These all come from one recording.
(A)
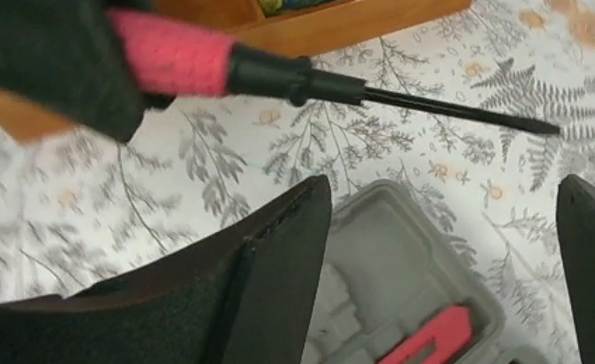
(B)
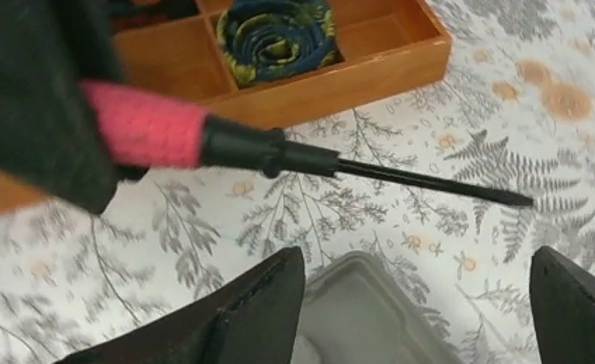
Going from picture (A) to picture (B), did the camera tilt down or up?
Up.
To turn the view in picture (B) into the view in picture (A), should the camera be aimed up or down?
Down.
